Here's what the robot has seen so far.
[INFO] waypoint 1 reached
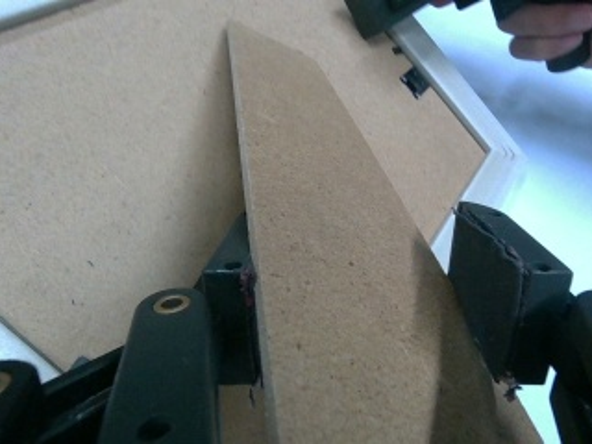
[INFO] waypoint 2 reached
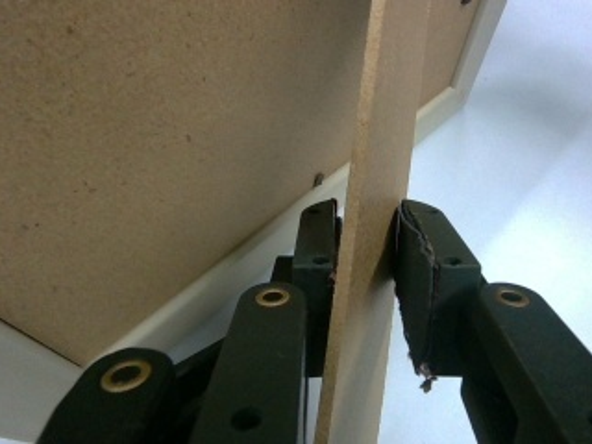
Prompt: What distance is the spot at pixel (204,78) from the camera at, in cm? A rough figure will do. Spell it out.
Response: eleven centimetres

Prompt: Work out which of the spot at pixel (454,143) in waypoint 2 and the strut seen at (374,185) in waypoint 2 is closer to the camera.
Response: the strut seen at (374,185) in waypoint 2

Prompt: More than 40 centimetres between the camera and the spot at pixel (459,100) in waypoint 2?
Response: no

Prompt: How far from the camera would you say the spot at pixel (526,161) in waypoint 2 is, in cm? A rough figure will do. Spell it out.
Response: twenty-two centimetres

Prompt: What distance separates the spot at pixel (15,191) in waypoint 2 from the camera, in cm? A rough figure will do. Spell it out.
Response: nine centimetres

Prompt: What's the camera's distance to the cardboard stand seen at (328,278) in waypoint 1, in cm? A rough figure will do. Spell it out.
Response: eight centimetres

